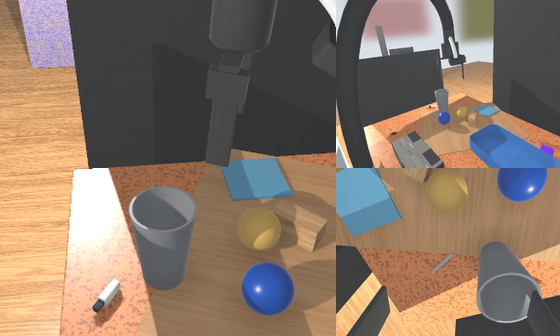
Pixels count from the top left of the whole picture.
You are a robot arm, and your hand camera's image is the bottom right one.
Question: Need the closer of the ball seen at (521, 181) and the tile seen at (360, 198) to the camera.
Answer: ball

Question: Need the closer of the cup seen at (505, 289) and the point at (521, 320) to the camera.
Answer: cup seen at (505, 289)

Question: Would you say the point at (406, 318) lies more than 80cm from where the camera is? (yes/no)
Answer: no

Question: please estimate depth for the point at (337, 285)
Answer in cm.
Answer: 64.7

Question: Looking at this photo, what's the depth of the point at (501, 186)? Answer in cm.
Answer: 20.7

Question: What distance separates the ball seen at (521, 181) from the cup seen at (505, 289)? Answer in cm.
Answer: 14.5

